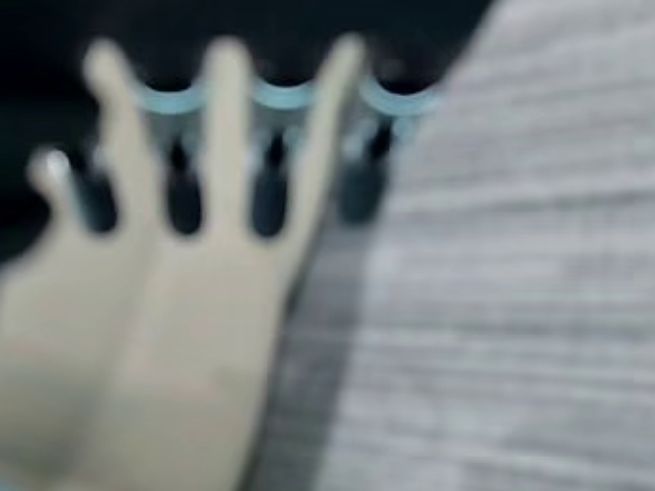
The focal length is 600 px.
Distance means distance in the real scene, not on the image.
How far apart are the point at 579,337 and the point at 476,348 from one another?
6.3 centimetres

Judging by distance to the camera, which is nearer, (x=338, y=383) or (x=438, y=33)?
(x=438, y=33)

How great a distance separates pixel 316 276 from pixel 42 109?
485mm

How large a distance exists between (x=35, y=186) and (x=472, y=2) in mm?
59

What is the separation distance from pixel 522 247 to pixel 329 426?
0.628 feet

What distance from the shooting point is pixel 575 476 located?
36.2 cm

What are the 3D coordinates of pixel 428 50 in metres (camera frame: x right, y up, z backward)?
(0.013, 0.026, -0.089)

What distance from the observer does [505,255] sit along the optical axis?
18.11 inches

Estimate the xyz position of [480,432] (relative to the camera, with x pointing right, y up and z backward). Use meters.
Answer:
(0.099, -0.123, -0.400)

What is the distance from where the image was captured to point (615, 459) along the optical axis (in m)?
0.359

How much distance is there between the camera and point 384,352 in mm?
468

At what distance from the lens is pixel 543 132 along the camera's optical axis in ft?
1.636

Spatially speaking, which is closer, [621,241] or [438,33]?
[438,33]

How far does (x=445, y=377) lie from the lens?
43.2cm

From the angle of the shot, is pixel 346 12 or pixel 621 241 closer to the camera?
pixel 346 12

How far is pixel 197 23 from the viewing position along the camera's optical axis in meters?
0.079

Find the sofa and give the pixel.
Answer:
[153, 383]

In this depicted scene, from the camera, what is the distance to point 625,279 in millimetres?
412
